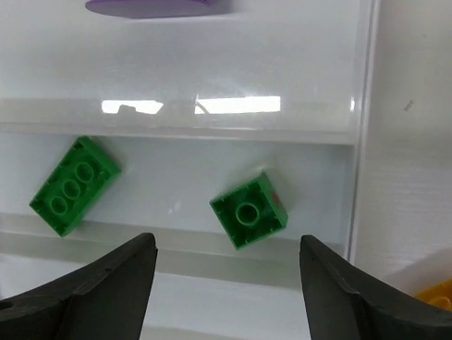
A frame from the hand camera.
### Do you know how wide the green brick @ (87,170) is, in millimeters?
33 millimetres

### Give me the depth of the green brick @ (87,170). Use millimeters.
227 millimetres

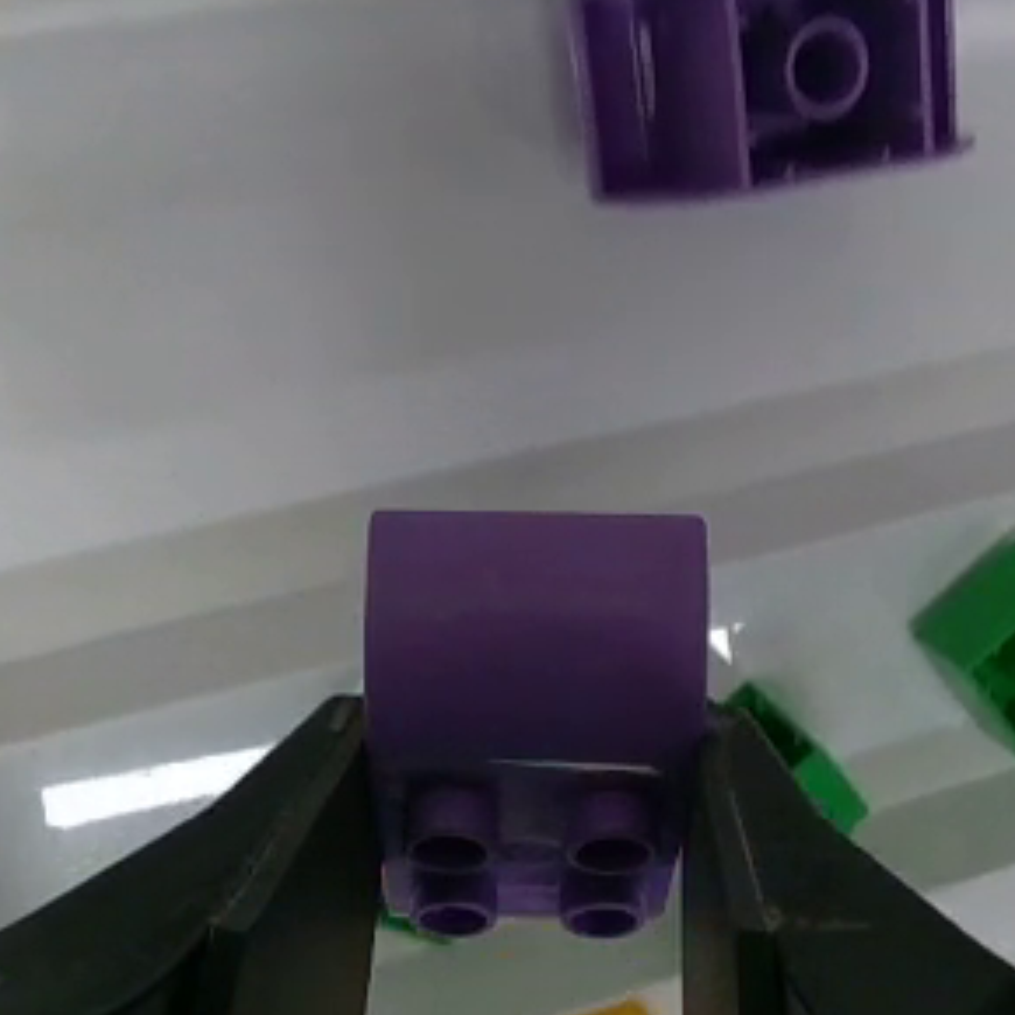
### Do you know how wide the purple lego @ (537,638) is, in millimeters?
31 millimetres

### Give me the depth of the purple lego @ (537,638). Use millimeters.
124 millimetres

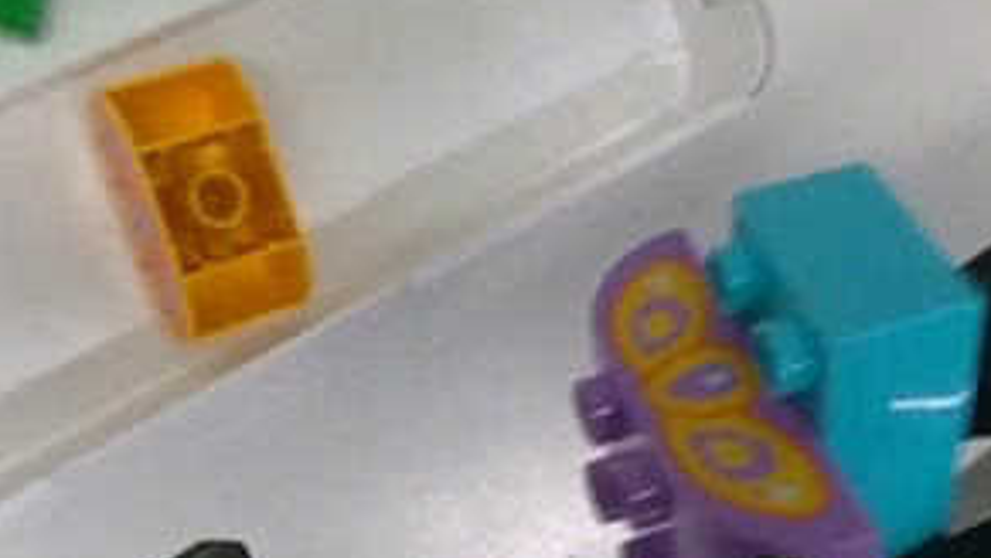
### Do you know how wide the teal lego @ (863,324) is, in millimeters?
25 millimetres

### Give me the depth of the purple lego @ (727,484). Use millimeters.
163 millimetres

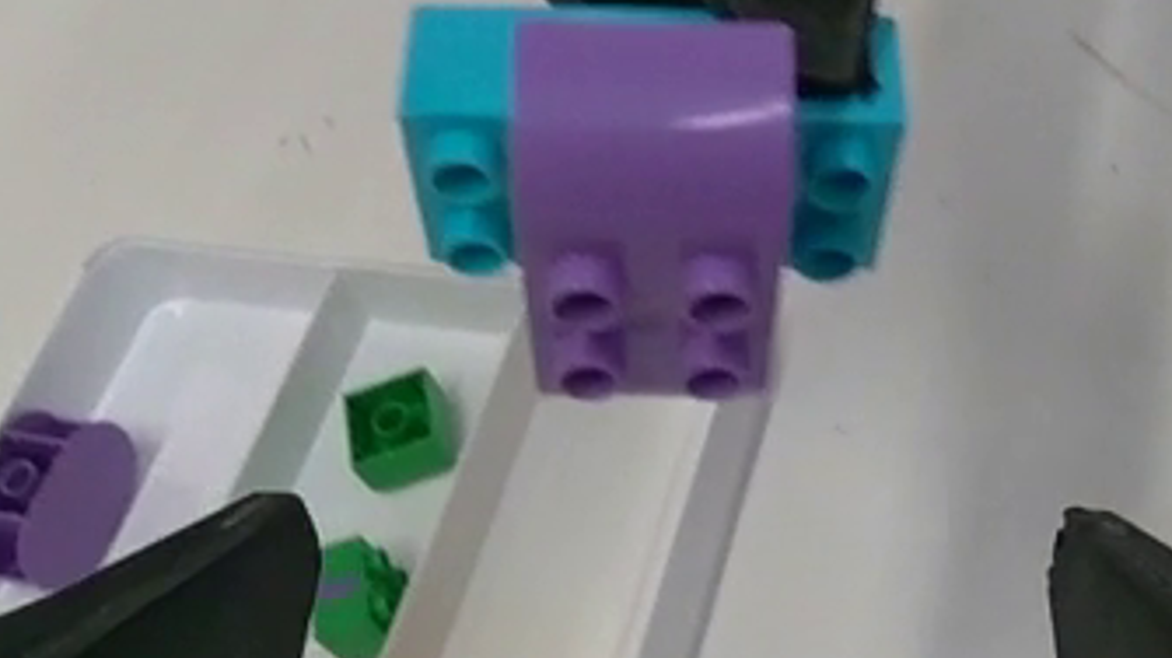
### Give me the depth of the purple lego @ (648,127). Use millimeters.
151 millimetres

